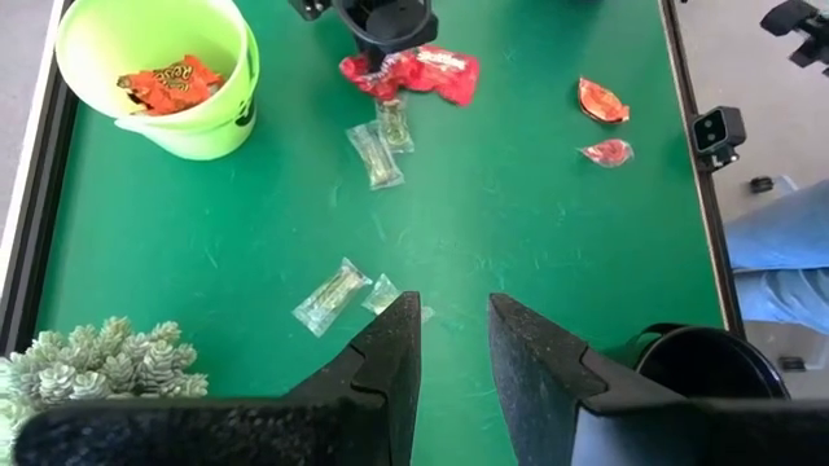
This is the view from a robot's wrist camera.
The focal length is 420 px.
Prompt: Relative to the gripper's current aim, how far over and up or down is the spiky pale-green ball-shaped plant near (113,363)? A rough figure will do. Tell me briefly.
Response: 22cm to the left and 12cm down, then it's aligned.

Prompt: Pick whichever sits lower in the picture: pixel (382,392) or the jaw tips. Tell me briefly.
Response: In the picture, pixel (382,392) appears lower than the jaw tips.

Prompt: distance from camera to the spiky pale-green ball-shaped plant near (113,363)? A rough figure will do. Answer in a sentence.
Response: The depth is 28cm.

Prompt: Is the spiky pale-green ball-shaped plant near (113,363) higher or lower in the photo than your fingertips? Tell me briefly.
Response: The spiky pale-green ball-shaped plant near (113,363) is lower in the photo.

